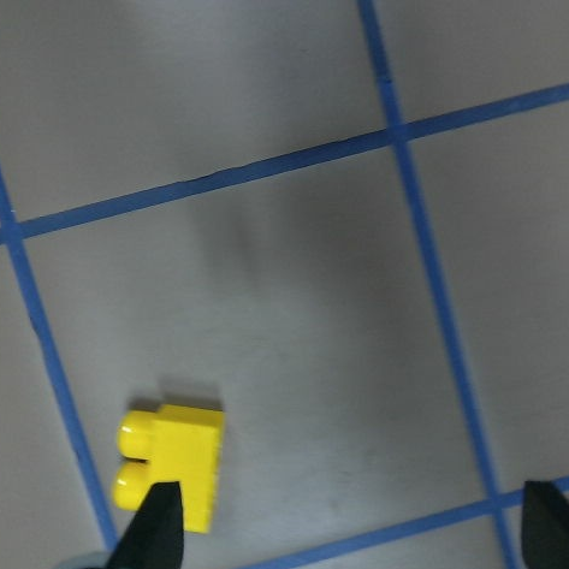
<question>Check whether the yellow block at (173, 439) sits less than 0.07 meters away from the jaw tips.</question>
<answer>no</answer>
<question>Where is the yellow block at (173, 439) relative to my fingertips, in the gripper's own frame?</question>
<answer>0.091 meters to the left / 0.042 meters down / 0.147 meters forward</answer>
